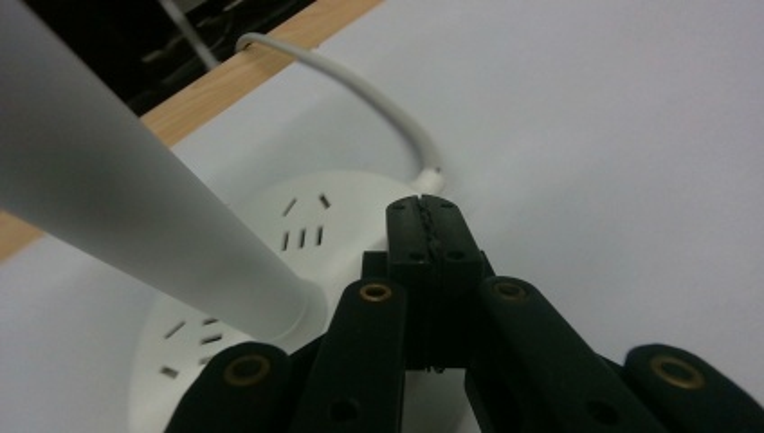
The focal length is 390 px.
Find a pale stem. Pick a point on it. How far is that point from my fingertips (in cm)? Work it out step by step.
Where the fingertips would meet: at (415, 242), depth ~ 11.4 cm
Pale stem: at (116, 190), depth ~ 6.0 cm
Forward = object depth - fingertip depth = 6.0 - 11.4 = -5.4 cm
Right of the fingertips ~ -5.1 cm
Down from the fingertips ~ -1.2 cm
Distance = sqrt(forward**2 + right**2 + down**2) = sqrt((-5.4)**2 + (-5.1)**2 + (-1.2)**2) = 7.5 cm
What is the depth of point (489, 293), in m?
0.074
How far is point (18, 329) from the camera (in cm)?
19.8
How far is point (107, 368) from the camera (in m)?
0.168
